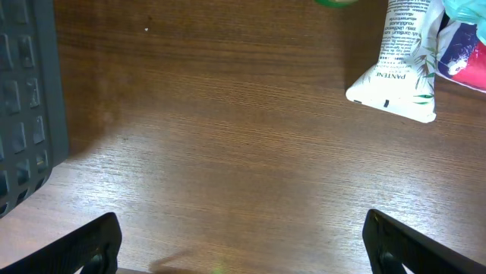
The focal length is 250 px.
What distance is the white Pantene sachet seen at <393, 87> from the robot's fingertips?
~183 mm.
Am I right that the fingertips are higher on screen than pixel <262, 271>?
Yes.
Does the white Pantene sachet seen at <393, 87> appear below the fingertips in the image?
No.
